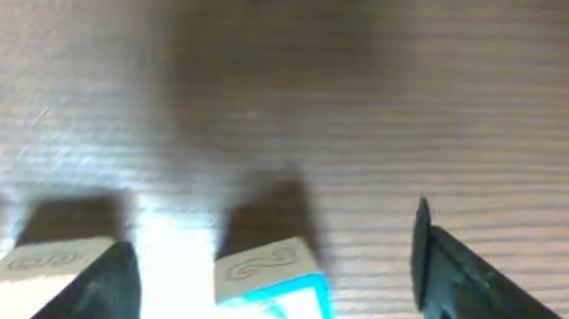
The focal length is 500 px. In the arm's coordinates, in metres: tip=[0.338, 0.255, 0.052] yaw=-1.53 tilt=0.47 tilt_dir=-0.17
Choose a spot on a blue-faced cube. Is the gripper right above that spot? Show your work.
Blue-faced cube: at (269, 280)
Going straight down, the gripper lands at: (247, 217)
Offset right in the image ≈ 0.005 m
Offset up in the image ≈ -0.011 m
Image right, in the arm's axes = (cos(yaw), sin(yaw)) = (cos(-1.53), sin(-1.53)) = (0.041, -0.999)
Image up, in the arm's axes = (-sin(yaw), cos(yaw)) = (0.999, 0.041)
Move = offset right × image right + offset up × image up = 0.005 × (0.041, -0.999) + (-0.011) × (0.999, 0.041) = (-0.011, -0.005) m
New position = tip + move = (0.338, 0.255) + (-0.011, -0.005) = (0.327, 0.250) m
Distance to move = √((-0.011)² + (-0.005)²) = 0.012 m
Lined up (within 0.02 m)? 0.012 < 0.02, so yes
